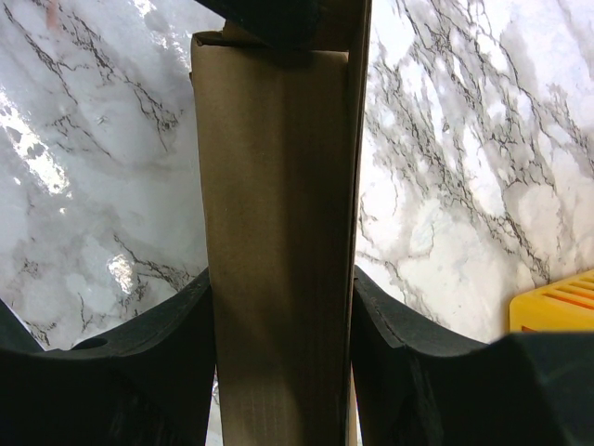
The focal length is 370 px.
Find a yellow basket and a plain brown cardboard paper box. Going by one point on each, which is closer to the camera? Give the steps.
Yellow basket: at (561, 306), depth ≈ 24.9 cm
Plain brown cardboard paper box: at (279, 113), depth ≈ 10.8 cm
Compare the depths: 10.8 < 24.9
Closer to the camera: plain brown cardboard paper box
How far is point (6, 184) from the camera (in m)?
0.17
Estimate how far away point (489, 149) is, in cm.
26.2
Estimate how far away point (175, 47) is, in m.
0.19
